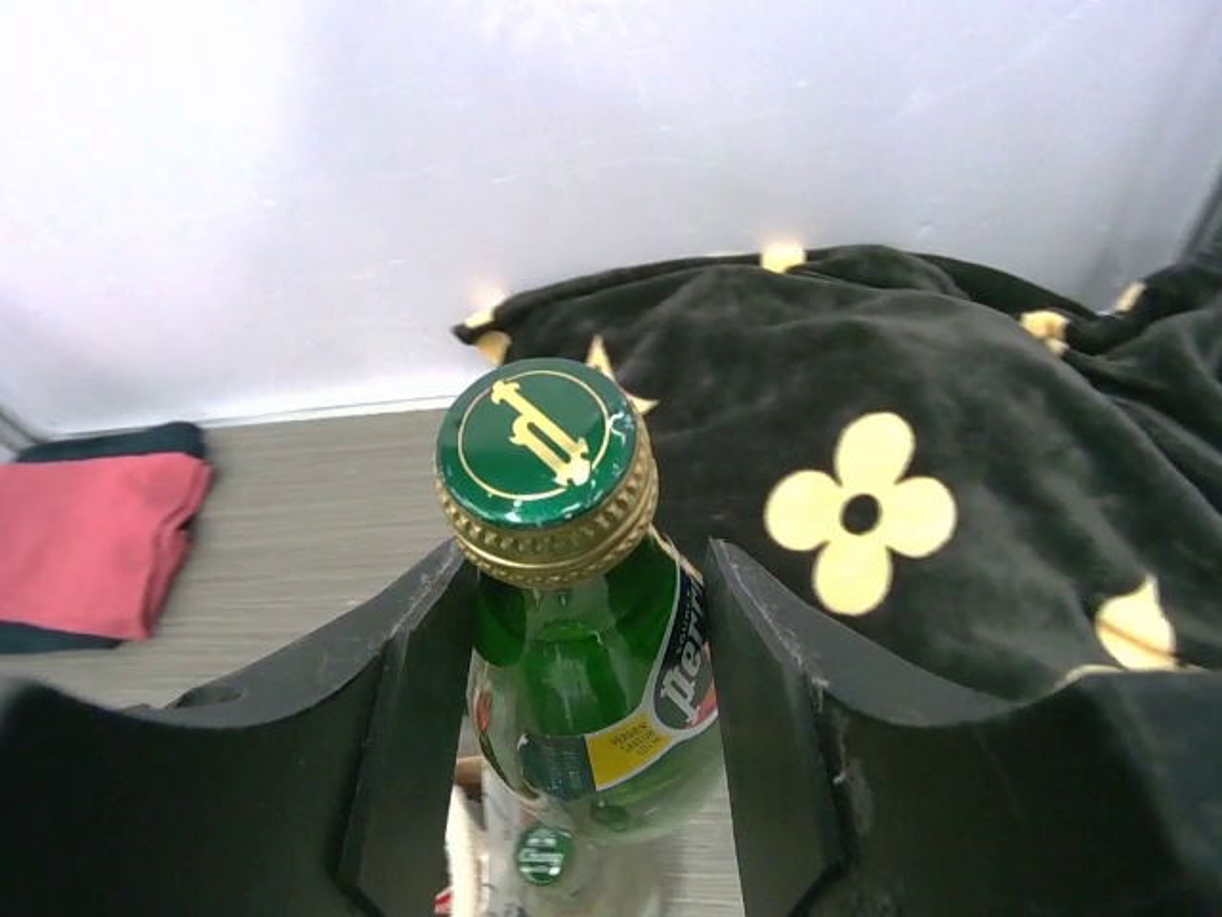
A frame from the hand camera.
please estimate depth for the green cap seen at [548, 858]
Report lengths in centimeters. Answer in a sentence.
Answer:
The green cap seen at [548, 858] sits 33.6 centimeters from the camera.
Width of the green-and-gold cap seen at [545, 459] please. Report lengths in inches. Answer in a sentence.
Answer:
Edge to edge, the green-and-gold cap seen at [545, 459] spans 1.1 inches.
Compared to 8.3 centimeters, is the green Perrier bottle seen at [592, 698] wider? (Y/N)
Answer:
N
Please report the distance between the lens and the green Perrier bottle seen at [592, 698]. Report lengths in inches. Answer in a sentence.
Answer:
The green Perrier bottle seen at [592, 698] is at a depth of 5.0 inches.
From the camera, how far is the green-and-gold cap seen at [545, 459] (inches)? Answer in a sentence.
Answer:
Looking through the camera, the green-and-gold cap seen at [545, 459] is about 3.8 inches away.
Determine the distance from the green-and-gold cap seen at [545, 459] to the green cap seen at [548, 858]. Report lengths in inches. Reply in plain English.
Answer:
Straight-line distance, the green-and-gold cap seen at [545, 459] to the green cap seen at [548, 858]: 11.7 inches.
